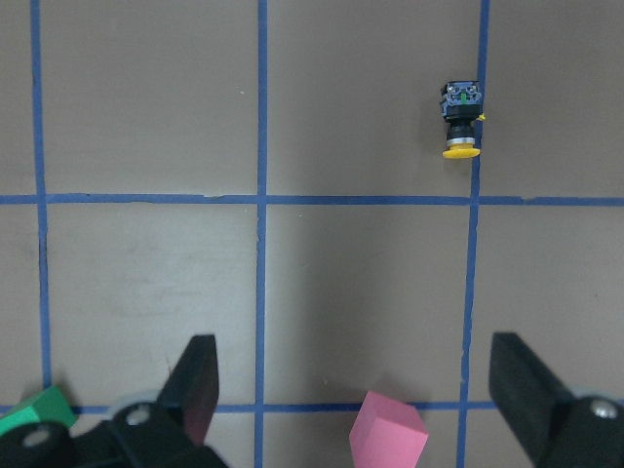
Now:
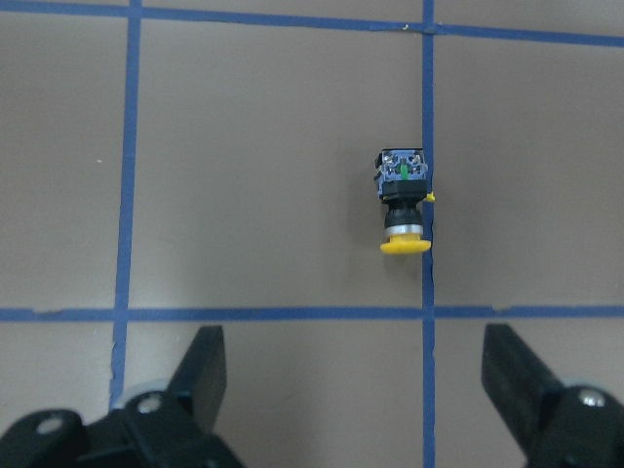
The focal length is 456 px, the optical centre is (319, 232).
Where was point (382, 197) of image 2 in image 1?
[446, 117]
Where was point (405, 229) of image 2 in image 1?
[461, 140]
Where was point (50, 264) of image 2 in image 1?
[213, 165]
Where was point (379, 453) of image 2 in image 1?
[435, 295]
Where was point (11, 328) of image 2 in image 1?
[191, 207]
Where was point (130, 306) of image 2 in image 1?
[267, 194]
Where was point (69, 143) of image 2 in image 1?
[221, 78]
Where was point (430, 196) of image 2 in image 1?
[481, 116]
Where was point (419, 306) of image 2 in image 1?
[468, 196]
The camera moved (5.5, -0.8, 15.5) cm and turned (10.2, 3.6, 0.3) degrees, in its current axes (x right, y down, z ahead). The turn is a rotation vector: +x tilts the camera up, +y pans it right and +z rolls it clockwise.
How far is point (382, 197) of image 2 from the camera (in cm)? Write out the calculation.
Same point in image 1: (446, 117)
Lens distortion: small
Without the rotation = (446, 117) rotated by (-10.2, -3.6, -0.3) degrees = (412, 201)
Shift in x = 412 - 382 = 30 px
Pixels from centre = 412 - 319 = 93 px
Depth = (focal length × move right - pixels from centre × move ahead) / shift = (456 × 5.5 - 93 × 15.5) / 30 = (2508 - 1441.5) / 30 = 1066.5 / 30 = 35.5 cm
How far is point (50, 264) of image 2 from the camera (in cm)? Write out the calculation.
Same point in image 1: (213, 165)
Lens distortion: small
Without the rotation = (213, 165) rotated by (-10.2, -3.6, -0.3) degrees = (183, 247)
Shift in x = 183 - 50 = 133 px
Pixels from centre = 183 - 319 = -136 px
Depth = (focal length × move right - pixels from centre × move ahead) / shift = (456 × 5.5 - (-136) × 15.5) / 133 = (2508 - (-2108)) / 133 = 4616 / 133 = 34.7 cm
